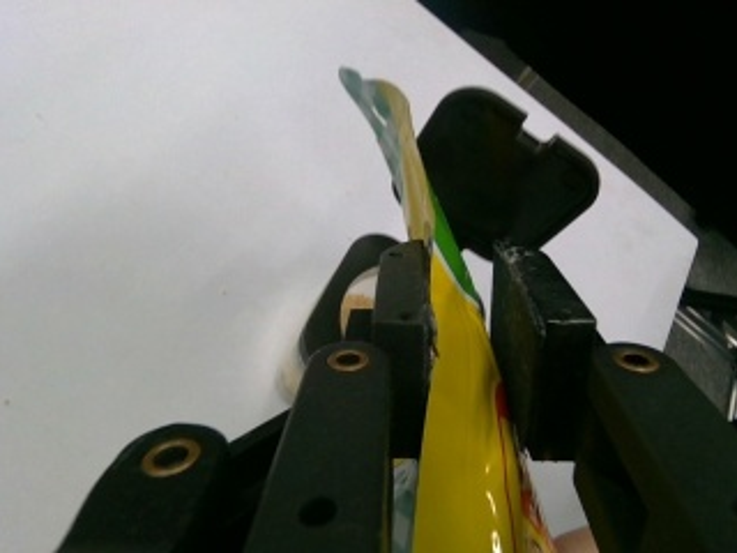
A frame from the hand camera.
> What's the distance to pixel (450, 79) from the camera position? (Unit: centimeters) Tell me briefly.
The distance between the lens and pixel (450, 79) is 40.9 centimeters.
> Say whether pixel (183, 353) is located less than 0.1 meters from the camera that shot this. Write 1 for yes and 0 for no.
0
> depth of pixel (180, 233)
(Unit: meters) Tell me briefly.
The z-distance from the camera to pixel (180, 233) is 0.292 meters.
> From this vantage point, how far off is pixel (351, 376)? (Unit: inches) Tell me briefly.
The camera is separated from pixel (351, 376) by 2.8 inches.
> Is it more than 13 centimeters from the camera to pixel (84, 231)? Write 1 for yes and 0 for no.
1
